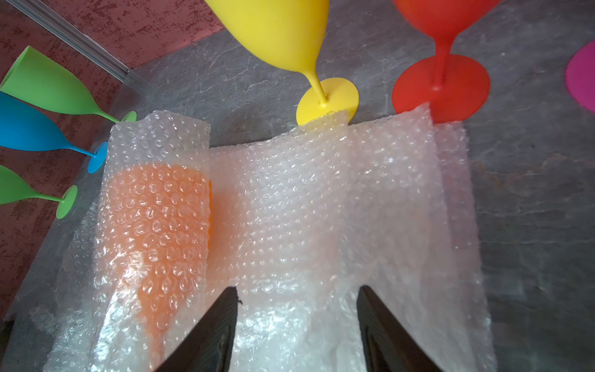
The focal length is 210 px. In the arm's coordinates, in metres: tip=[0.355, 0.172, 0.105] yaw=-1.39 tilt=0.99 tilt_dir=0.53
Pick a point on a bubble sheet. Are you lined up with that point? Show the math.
Bubble sheet: at (279, 180)
Where the gripper would land if it went straight down: (338, 297)
Gap right in the image ≈ -0.050 m
Gap up in the image ≈ 0.095 m
Image right, in the arm's axes = (cos(yaw), sin(yaw)) = (cos(-1.39), sin(-1.39)) = (0.180, -0.984)
Image up, in the arm's axes = (-sin(yaw), cos(yaw)) = (0.984, 0.180)
Move = gap right · image right + gap up · image up = -0.050 · (0.180, -0.984) + 0.095 · (0.984, 0.180) = (0.084, 0.066) m
Target = tip + move = (0.355, 0.172) + (0.084, 0.066) = (0.439, 0.238) m
Distance to move = √(0.084² + 0.066²) = 0.107 m
Lined up (within 0.02 m)? 0.107 ≥ 0.02, so no
